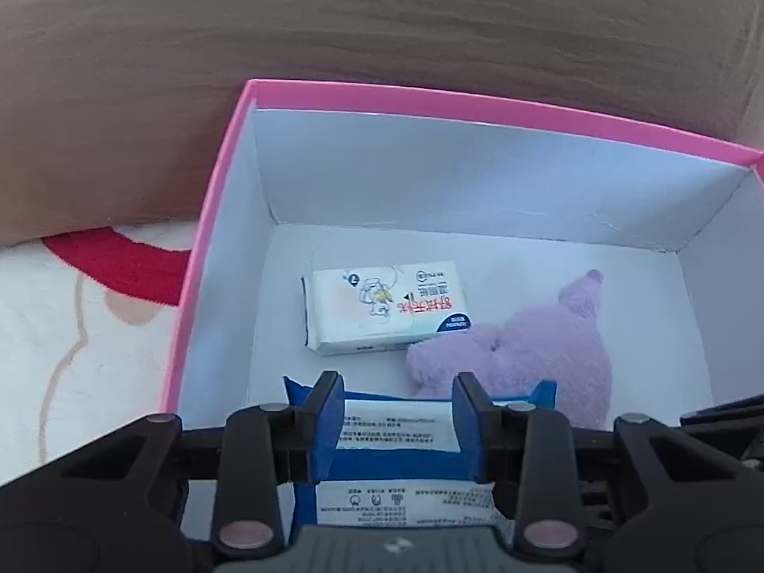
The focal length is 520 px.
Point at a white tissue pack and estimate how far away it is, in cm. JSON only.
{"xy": [384, 311], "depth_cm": 25.8}
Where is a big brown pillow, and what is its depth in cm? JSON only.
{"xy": [183, 9], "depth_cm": 20.2}
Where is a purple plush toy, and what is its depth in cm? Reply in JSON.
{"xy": [544, 349], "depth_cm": 23.6}
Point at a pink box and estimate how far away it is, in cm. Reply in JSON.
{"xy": [460, 103], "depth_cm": 22.4}
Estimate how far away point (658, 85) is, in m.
0.233
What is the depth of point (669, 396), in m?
0.269
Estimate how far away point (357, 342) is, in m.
0.251
